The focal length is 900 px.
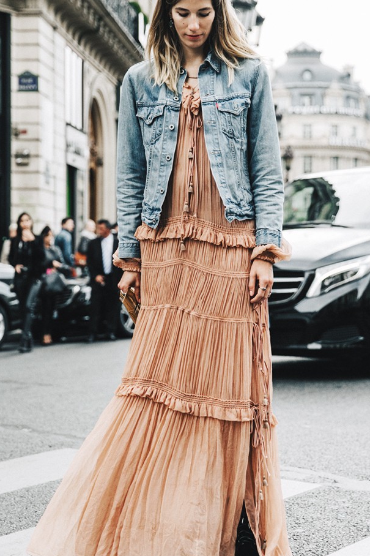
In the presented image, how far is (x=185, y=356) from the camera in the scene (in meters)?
2.98

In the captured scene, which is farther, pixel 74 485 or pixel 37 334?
pixel 37 334

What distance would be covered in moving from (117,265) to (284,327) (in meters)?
4.18

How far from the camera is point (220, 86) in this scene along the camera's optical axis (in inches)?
118

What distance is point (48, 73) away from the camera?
19.9m

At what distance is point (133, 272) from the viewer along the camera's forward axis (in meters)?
3.22

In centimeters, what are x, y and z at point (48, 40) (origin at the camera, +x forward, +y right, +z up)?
(1997, -308, 533)

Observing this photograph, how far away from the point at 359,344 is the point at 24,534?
14.8 ft

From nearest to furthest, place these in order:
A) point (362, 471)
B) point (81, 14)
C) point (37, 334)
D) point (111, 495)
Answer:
point (111, 495) → point (362, 471) → point (37, 334) → point (81, 14)

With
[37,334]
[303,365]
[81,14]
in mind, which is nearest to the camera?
[303,365]

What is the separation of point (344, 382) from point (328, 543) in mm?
4315

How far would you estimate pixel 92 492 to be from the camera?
290cm

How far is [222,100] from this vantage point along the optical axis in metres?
2.99

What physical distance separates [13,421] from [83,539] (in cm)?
340

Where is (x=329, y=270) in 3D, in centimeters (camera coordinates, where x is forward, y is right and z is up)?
(743, 120, 6)

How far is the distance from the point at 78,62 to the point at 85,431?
60.3 ft

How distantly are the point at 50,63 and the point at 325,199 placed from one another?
42.5 feet

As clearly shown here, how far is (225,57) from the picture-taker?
3057 mm

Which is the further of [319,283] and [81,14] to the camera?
[81,14]

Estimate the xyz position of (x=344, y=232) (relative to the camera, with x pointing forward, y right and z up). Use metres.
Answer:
(7.95, 1.42, 0.41)

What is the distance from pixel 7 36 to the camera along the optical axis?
63.1 ft

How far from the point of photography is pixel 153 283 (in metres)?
3.09

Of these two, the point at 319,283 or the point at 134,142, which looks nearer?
the point at 134,142
